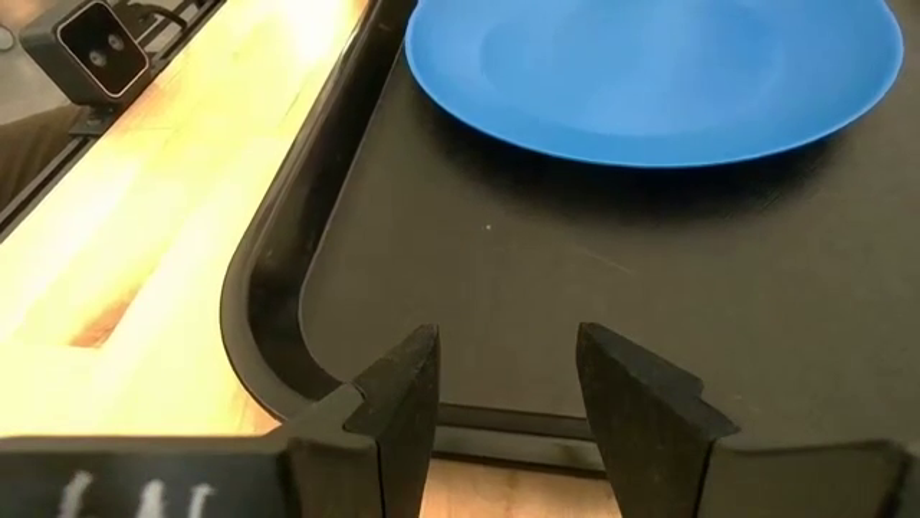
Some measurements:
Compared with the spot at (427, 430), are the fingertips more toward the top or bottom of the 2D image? Top
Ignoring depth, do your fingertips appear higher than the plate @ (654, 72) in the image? No
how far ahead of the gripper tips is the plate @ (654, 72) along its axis About 0.16 meters
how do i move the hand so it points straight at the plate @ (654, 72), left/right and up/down 0.09 meters to the right; 0.06 meters up
